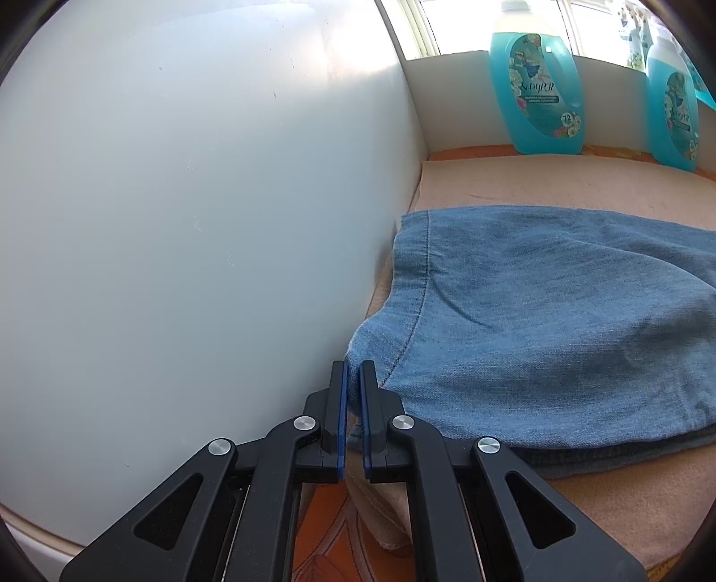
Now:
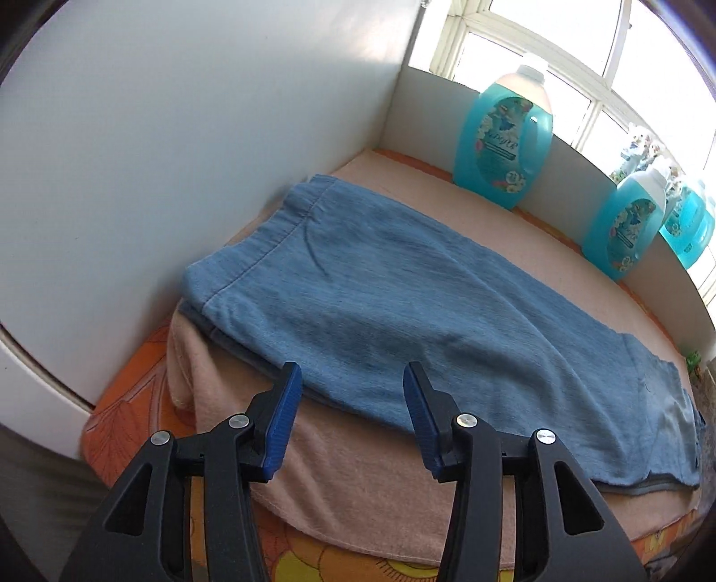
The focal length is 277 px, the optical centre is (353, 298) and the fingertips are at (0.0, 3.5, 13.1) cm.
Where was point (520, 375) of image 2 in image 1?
[690, 331]
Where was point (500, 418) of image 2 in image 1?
[690, 387]
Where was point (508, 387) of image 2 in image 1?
[686, 350]
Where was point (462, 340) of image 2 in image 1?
[650, 322]
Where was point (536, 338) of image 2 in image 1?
[691, 281]
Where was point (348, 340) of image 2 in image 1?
[557, 380]
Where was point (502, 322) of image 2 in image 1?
[661, 281]
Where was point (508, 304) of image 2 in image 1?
[654, 259]
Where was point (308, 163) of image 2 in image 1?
[390, 209]
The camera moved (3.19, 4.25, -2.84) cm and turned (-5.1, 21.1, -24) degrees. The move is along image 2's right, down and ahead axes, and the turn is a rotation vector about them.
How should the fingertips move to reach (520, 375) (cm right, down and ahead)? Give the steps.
Match in image 1: (690, 331)
Lens distortion: too large to triangulate
Estimated depth ≈ 17.0 cm
Right of the camera ≈ 12.2 cm
Down from the camera ≈ 5.7 cm
From the fingertips = (right, down, depth) - fingertips = (12.2, 5.7, 17.0) - (0.0, 3.5, 13.1) = (12.2, 2.2, 3.9) cm
Is that point where the fingertips would close? no
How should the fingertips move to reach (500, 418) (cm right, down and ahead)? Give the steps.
Match in image 1: (690, 387)
Lens distortion: too large to triangulate
Estimated depth ≈ 14.8 cm
Right of the camera ≈ 9.5 cm
Down from the camera ≈ 7.8 cm
From the fingertips = (right, down, depth) - fingertips = (9.5, 7.8, 14.8) - (0.0, 3.5, 13.1) = (9.5, 4.3, 1.7) cm
Is that point where the fingertips would close? no
